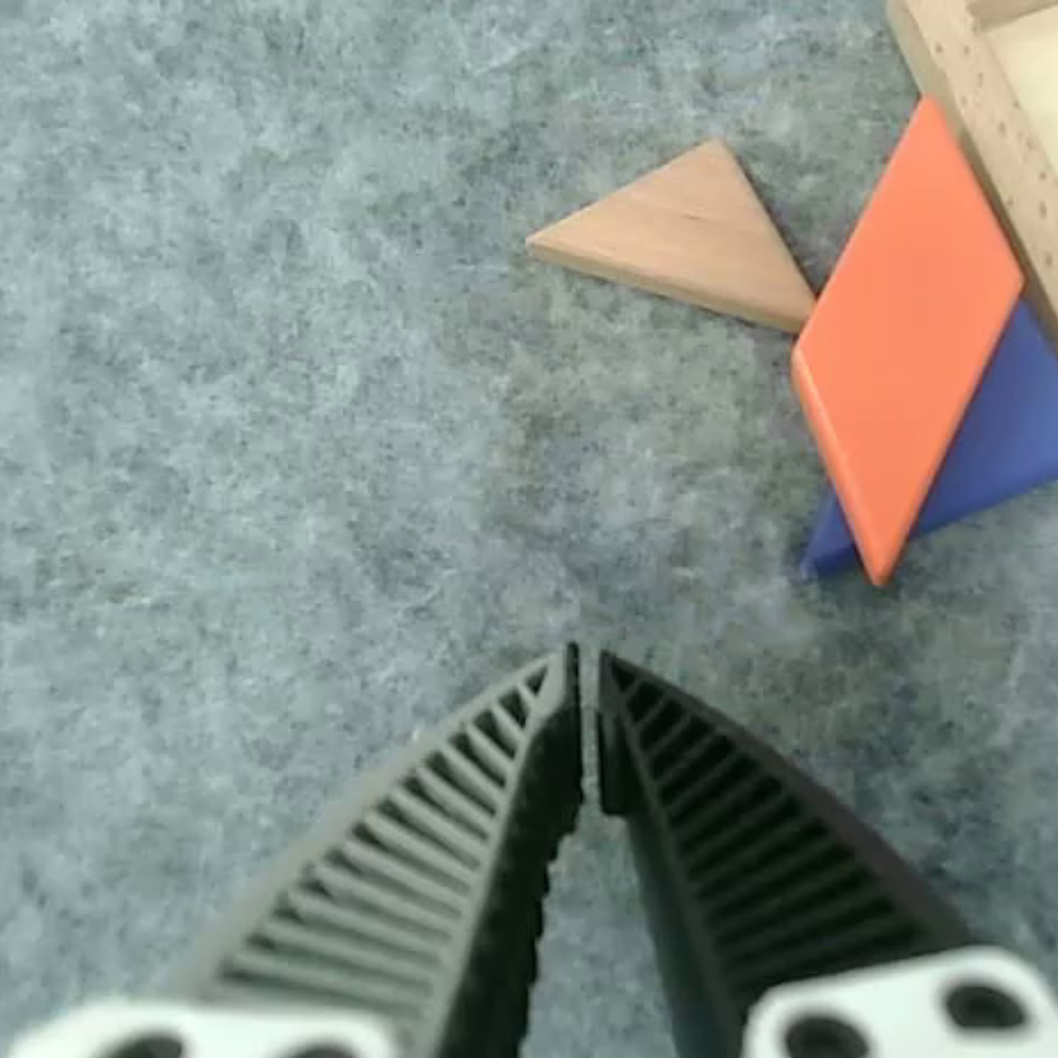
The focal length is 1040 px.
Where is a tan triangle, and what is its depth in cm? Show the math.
Location: (686, 234)
Opposite edges: (664, 293), (708, 142)
Apparent size = √((708 − 664)² + (293 − 142)²) = 157 px
True size ≈ 2.3 cm
Depth = focal length × true size / apparent size = 1040 × 2.3 / 157 = 15.2 cm
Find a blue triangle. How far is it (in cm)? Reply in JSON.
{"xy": [1027, 433], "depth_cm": 13.5}
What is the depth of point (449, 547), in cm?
14.0
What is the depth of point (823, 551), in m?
0.13
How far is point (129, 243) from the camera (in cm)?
14.8
